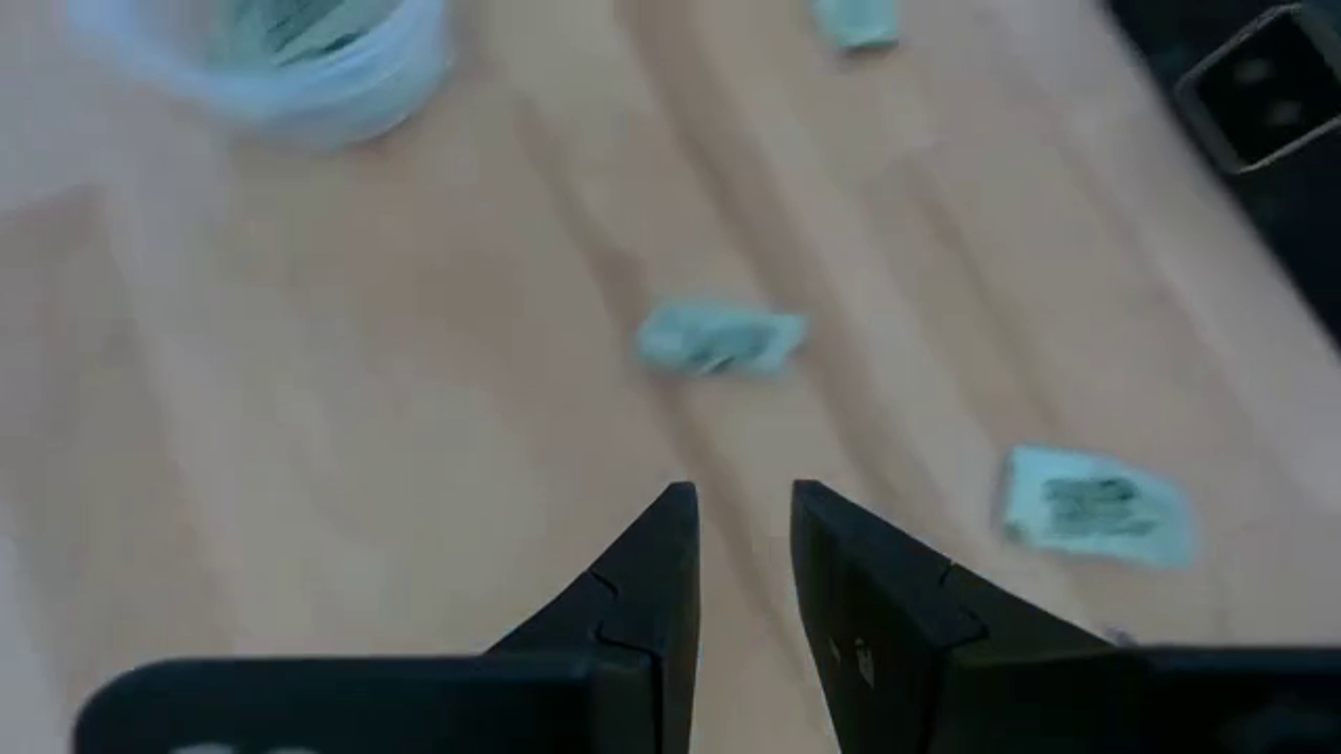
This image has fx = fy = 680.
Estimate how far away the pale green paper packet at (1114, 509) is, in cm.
21.7
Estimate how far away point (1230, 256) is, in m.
0.248
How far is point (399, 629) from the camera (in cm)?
19.5
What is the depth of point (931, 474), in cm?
21.9
